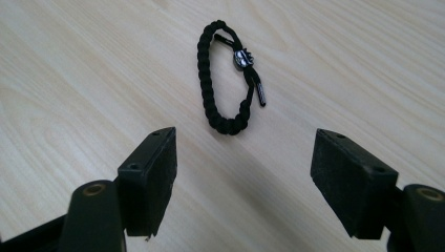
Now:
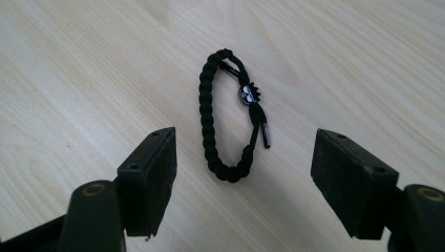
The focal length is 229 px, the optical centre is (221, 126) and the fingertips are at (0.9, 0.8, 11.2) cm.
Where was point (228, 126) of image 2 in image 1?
[225, 88]
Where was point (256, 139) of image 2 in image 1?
[252, 97]
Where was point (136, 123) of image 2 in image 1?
[142, 91]
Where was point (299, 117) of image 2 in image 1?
[291, 77]
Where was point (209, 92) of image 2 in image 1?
[206, 57]
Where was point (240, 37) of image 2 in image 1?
[232, 13]
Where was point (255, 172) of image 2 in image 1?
[253, 131]
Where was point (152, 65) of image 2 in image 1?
[154, 41]
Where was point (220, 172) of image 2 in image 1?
[220, 124]
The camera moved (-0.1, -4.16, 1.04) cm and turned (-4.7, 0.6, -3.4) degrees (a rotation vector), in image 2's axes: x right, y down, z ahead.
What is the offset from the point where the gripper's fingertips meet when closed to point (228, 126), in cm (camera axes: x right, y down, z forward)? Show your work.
In image 1: (225, 88)
Lens distortion: small
Corrected for the turn = (225, 88) rotated by (4.7, -0.6, 3.4) degrees = (225, 69)
Shift in y = 69 - 126 = -57 px
Pixels from centre = 69 - 126 = -57 px
Depth = (focal length · move down - pixels from centre · move ahead) / shift = (229 · (-4.16) - (-57) · 1.04) / (-57) = (-952.64 - (-59.28)) / (-57) = -893.36 / (-57) = 15.7 cm
Right of the camera = (x - centre x) · depth / focal length = (228 - 221) · 15.7 / 229 = 0.5 cm
Down from the camera = (y - centre y) · depth / focal length = (126 - 126) · 15.7 / 229 = 0.0 cm
Offset = (right, down, depth) - fingertips = (0.5, 0.0, 15.7) - (0.9, 0.8, 11.2) = (-0.4, -0.8, 4.5) cm
Is that point where the fingertips would close? no
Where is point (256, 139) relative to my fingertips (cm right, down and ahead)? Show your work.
In image 1: (252, 97)
Lens distortion: small
Corrected for the turn = (252, 97) rotated by (4.7, -0.6, 3.4) degrees = (252, 80)
Shift in y = 80 - 139 = -59 px
Pixels from centre = 80 - 126 = -46 px
Depth = (focal length · move down - pixels from centre · move ahead) / shift = (229 · (-4.16) - (-46) · 1.04) / (-59) = (-952.64 - (-47.84)) / (-59) = -904.8 / (-59) = 15.3 cm
Right of the camera = (x - centre x) · depth / focal length = (256 - 221) · 15.3 / 229 = 2.3 cm
Down from the camera = (y - centre y) · depth / focal length = (139 - 126) · 15.3 / 229 = 0.9 cm
Offset = (right, down, depth) - fingertips = (2.3, 0.9, 15.3) - (0.9, 0.8, 11.2) = (1.4, 0.1, 4.1) cm
Is that point where the fingertips would close? no
